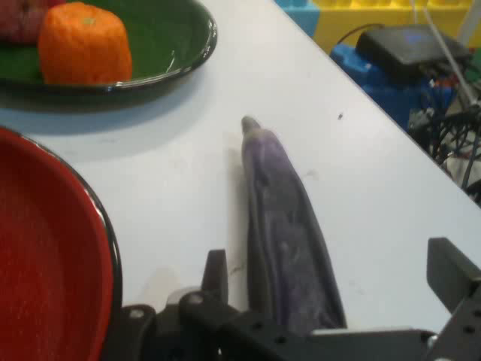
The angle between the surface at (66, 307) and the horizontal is 31 degrees.
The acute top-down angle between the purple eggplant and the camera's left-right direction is 83 degrees.
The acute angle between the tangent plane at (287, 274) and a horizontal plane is 6 degrees.
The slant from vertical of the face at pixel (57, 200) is 39 degrees.
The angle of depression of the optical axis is 42 degrees.
